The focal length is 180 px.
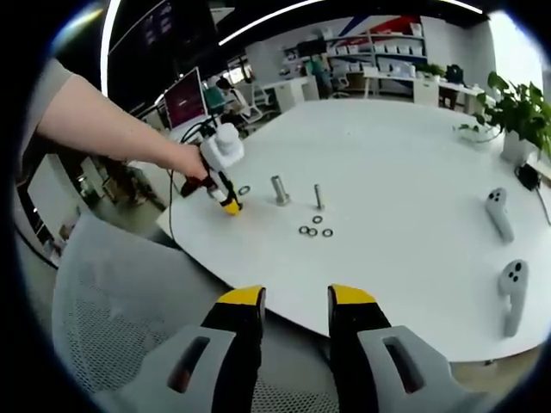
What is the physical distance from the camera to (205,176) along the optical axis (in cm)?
31.4

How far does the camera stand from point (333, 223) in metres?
0.329

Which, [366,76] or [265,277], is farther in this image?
[366,76]

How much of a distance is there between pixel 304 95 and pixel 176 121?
3489mm

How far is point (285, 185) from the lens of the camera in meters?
0.453

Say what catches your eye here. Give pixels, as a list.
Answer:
- mesh chair (112, 319)

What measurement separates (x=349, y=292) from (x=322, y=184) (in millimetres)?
340

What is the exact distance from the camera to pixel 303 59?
3.247 m

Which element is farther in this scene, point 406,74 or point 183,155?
point 406,74

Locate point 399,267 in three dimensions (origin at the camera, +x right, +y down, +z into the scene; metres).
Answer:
(0.170, 0.092, 0.229)

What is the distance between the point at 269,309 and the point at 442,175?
0.479 metres

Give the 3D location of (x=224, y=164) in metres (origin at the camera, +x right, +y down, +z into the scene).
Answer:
(-0.115, -0.076, 0.308)

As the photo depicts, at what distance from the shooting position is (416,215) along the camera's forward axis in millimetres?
282

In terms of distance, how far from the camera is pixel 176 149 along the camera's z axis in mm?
257

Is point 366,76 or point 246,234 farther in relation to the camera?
point 366,76

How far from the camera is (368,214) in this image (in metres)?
0.319

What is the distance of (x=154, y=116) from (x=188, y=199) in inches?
157.67

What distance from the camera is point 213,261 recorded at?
0.336 m
